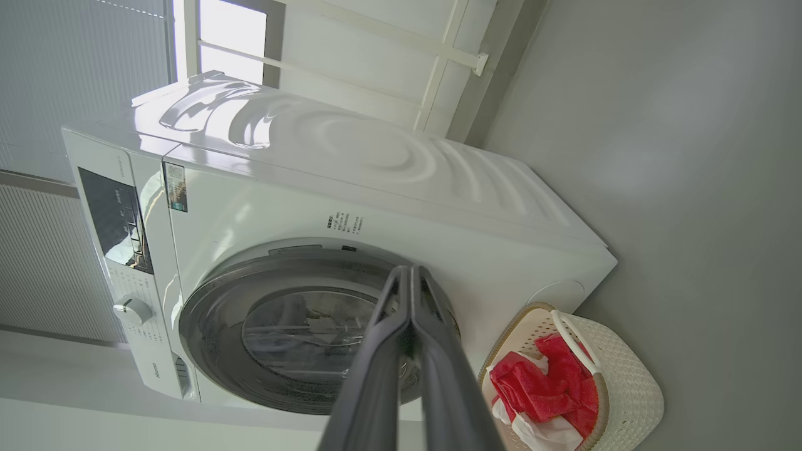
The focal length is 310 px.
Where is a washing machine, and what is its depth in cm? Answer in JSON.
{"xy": [388, 182], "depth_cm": 48.2}
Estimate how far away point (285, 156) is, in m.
0.450
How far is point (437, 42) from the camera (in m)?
1.046
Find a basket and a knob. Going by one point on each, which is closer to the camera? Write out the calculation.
Basket: pixel (627, 382), depth ≈ 38.2 cm
Knob: pixel (132, 311), depth ≈ 48.8 cm
Comparison: 38.2 < 48.8
Closer: basket
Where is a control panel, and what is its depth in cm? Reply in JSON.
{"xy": [118, 220], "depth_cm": 40.9}
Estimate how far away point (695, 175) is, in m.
0.413
